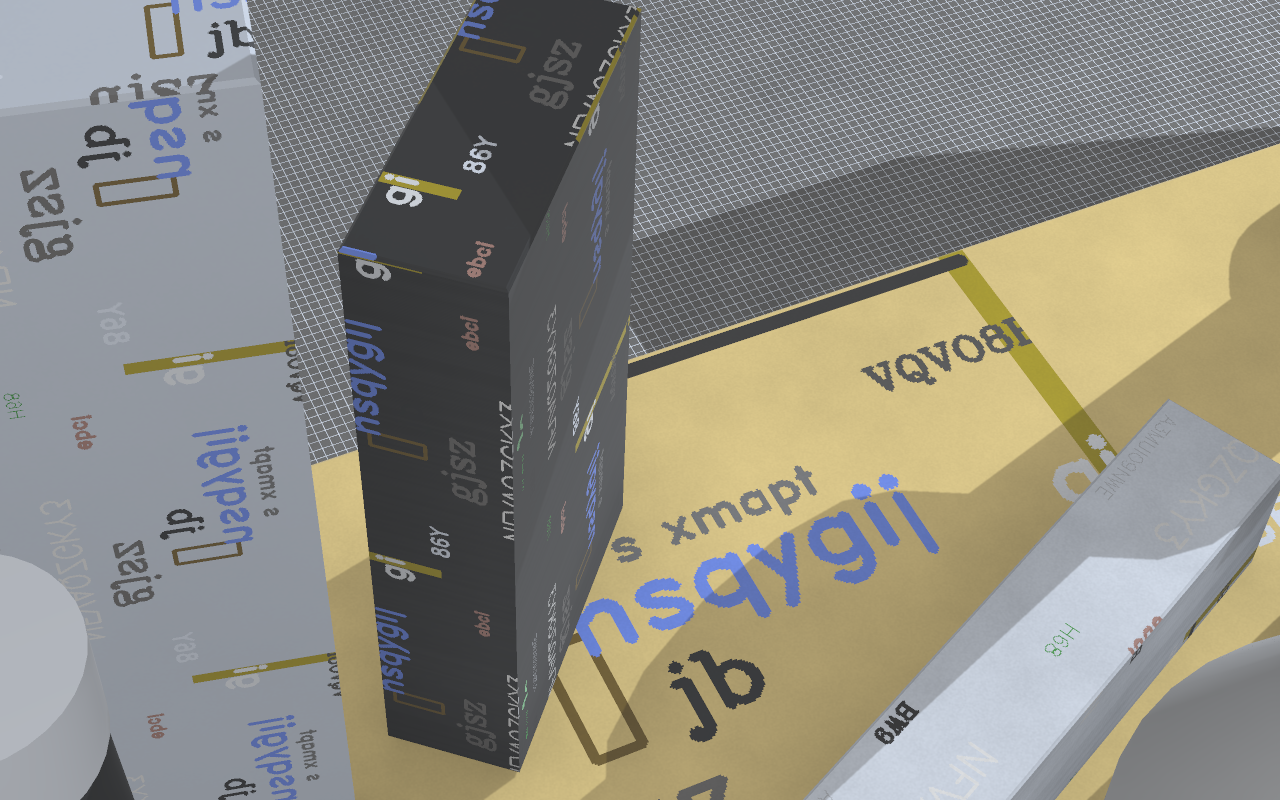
Input: How much more depth does the spot at <672, 539> have than the spot at <317, 745> (millimeters)?
Output: The spot at <672, 539> is 172 millimetres farther back.
Input: What's the additional depth of the spot at <590, 247> compared with the spot at <171, 520> (millimeters)?
Output: 113 millimetres.
Input: What's the depth of the box at pixel <495, 364> in this frame (millimeters)?
Output: I'd estimate 469 millimetres.
Input: Estimate how far from the lens the spot at <475, 552> is. Report lengths in millimeters.
Output: Estimated at 522 millimetres.
Input: Distance from camera: which is greater, the spot at <874, 174> or the spot at <954, 396>?
Output: The spot at <874, 174> is the farther one.
Input: Any idea how far the spot at <590, 247> is from the spot at <475, 552> (millimeters)?
Output: I'd say 75 millimetres.
